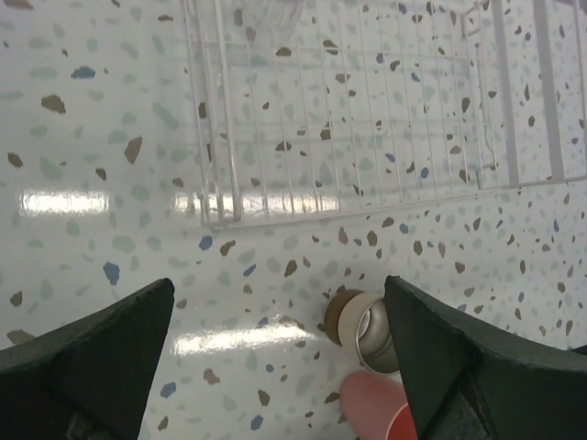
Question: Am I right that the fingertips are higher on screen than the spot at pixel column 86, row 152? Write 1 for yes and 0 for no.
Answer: 0

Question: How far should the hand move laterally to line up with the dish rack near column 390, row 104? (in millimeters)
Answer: right 126mm

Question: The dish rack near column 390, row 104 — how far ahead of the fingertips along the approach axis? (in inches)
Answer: 13.1in

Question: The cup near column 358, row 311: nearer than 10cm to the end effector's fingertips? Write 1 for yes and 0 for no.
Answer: 0

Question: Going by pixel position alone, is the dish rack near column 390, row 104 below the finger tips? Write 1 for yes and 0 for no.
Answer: 0

